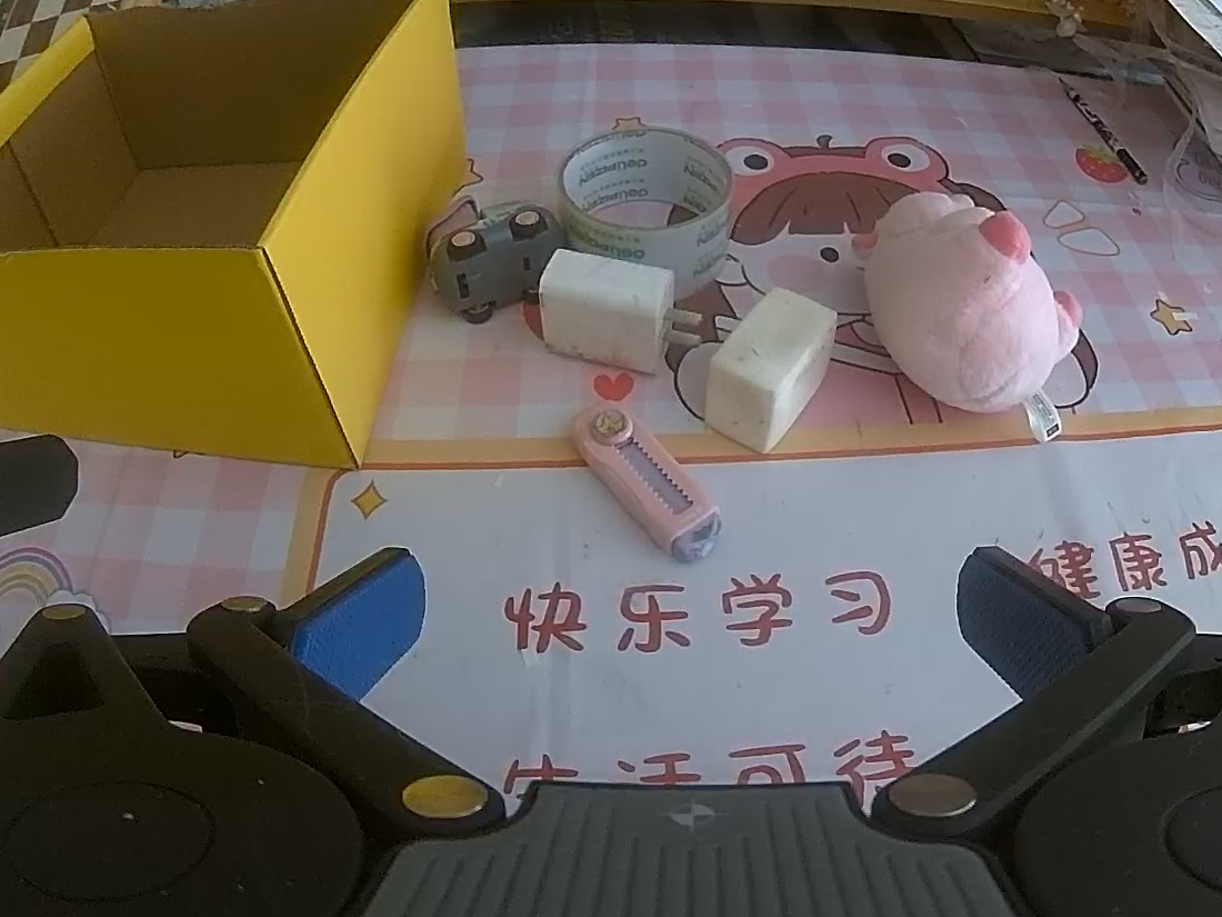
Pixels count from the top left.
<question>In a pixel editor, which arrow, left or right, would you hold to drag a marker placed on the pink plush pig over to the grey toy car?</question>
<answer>left</answer>
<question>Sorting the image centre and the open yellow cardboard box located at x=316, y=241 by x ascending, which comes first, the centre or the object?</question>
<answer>the object</answer>
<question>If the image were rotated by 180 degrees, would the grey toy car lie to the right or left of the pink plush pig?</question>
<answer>right</answer>
